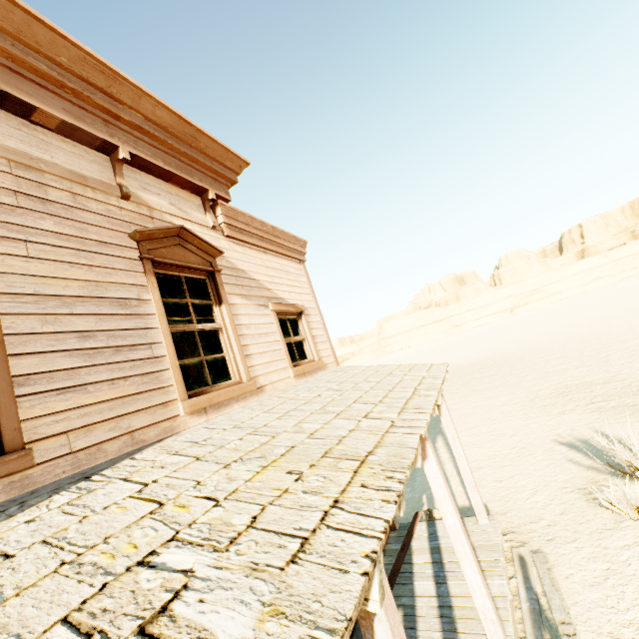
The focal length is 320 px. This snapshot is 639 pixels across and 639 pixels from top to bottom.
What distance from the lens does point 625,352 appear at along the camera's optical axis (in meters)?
15.5

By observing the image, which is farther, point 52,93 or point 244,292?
point 244,292

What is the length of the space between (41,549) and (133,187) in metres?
3.74

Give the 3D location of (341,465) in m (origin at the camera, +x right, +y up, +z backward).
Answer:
(0.15, -0.98, -2.15)

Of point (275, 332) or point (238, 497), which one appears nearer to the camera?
point (238, 497)

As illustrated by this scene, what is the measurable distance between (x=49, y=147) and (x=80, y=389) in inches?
96.0

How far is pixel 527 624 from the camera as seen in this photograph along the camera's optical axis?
166 inches

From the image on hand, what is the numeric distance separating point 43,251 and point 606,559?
821 cm

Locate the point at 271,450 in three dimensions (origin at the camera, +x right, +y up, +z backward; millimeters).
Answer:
(-385, -1043, -2537)

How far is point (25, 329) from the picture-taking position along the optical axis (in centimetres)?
246

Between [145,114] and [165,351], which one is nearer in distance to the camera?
[165,351]

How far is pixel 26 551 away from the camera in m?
1.50

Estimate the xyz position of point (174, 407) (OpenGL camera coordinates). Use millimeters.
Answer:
(-1516, -922, -3334)

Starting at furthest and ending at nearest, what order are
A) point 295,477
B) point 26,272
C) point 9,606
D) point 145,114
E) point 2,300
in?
point 145,114 > point 26,272 > point 2,300 > point 295,477 > point 9,606

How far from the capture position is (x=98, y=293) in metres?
3.06

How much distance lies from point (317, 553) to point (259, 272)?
4.92m

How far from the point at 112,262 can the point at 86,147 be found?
4.57 ft

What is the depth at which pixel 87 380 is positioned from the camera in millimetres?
2713

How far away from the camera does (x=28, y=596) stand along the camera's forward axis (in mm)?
1219

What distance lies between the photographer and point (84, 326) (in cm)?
285

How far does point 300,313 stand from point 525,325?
50118 millimetres

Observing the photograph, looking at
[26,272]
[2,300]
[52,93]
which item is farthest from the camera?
[52,93]

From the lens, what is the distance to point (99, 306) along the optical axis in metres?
3.03
